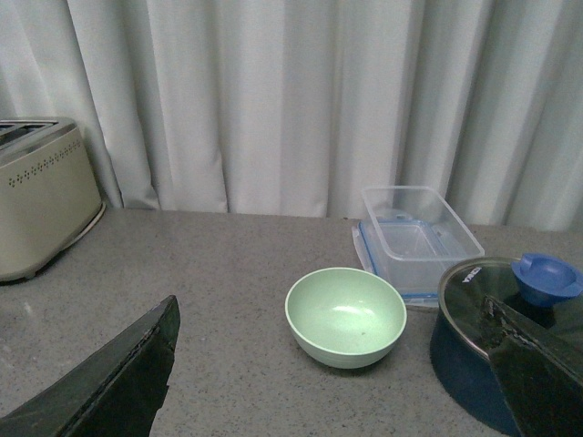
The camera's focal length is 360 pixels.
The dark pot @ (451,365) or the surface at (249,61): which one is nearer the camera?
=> The dark pot @ (451,365)
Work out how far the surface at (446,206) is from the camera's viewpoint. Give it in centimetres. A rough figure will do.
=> 58 centimetres
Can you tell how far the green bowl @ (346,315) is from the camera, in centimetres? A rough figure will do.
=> 45 centimetres
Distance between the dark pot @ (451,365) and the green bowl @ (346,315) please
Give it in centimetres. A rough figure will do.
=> 13 centimetres
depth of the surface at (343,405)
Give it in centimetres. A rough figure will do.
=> 36 centimetres
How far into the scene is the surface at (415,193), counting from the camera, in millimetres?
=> 642 millimetres
